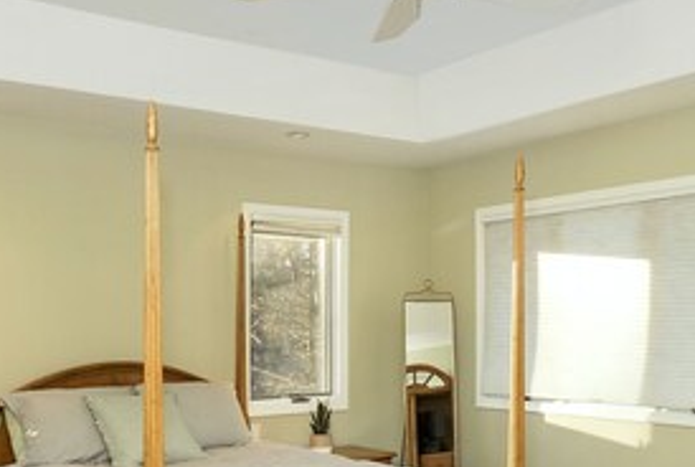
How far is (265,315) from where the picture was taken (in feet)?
18.7

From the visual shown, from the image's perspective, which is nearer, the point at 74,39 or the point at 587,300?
the point at 74,39

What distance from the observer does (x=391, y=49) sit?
5.07 metres

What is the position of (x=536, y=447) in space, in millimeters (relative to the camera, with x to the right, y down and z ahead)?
(1118, 1269, 5458)

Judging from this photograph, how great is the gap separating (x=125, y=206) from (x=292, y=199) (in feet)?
3.66

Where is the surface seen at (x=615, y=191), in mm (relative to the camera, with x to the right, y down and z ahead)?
(1448, -218, 5135)

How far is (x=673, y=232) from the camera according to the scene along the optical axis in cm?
486

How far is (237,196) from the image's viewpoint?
5556mm

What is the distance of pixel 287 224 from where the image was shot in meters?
5.79

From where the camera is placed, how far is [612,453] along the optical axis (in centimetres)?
503

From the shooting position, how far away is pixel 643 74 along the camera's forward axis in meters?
4.36

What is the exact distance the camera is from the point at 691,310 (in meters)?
4.75

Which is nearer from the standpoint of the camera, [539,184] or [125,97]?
[125,97]

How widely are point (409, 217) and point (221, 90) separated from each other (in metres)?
1.94

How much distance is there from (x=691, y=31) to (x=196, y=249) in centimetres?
279

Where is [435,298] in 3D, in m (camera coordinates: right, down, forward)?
(0.57, 0.43, 6.10)

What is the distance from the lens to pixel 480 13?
4548 millimetres

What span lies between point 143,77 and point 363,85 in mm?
1364

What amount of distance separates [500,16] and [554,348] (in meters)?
1.98

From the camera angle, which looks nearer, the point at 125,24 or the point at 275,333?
the point at 125,24

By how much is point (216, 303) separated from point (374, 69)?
1.60 m
